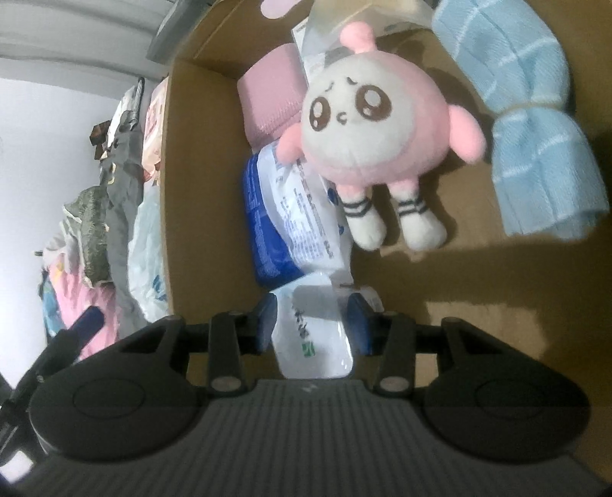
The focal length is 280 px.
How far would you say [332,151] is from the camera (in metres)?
0.16

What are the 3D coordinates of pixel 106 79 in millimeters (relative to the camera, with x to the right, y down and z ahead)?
(-2002, -1528, 1885)

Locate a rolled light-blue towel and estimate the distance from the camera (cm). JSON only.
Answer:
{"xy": [536, 126], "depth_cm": 9.7}

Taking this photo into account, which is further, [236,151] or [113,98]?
[113,98]

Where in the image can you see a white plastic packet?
[314,344]

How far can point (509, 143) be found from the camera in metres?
0.12

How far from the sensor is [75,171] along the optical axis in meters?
2.15

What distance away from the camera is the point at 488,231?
156 millimetres

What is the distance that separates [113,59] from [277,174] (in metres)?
2.80

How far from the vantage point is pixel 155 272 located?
24.5 cm

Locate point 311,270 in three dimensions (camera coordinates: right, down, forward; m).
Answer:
(-0.001, 0.023, 0.198)

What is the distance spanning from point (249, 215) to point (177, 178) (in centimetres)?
7.0

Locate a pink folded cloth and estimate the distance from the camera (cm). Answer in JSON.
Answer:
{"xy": [268, 103], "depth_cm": 25.8}

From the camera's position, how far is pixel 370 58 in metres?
0.13

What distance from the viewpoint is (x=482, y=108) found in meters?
0.15

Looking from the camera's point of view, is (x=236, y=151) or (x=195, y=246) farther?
(x=236, y=151)

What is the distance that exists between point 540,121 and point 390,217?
0.12 metres

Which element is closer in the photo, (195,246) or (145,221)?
(195,246)

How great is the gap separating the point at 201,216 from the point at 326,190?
4.05 inches

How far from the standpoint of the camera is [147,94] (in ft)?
2.10
